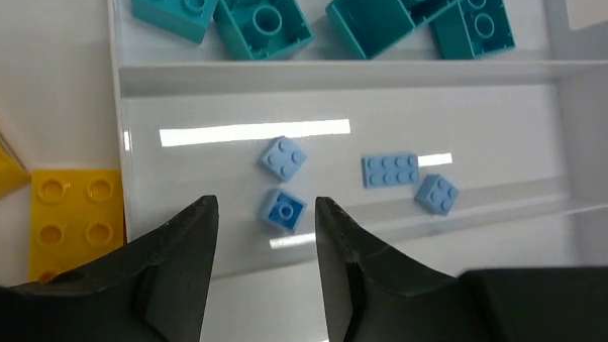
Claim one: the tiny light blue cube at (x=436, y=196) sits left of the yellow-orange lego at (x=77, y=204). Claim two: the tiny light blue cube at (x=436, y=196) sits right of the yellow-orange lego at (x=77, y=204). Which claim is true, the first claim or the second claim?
the second claim
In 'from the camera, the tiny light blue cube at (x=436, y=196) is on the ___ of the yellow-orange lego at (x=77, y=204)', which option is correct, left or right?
right
